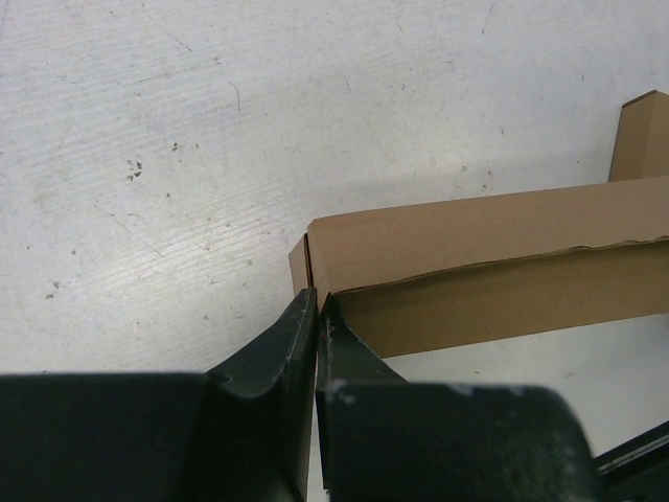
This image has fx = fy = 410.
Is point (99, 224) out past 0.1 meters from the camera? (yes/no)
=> Yes.
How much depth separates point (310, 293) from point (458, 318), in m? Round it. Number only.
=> 0.05
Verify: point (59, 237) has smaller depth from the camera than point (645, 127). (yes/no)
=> Yes.
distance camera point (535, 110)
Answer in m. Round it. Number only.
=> 0.27
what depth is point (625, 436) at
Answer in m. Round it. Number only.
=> 0.27
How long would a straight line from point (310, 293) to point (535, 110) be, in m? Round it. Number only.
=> 0.22
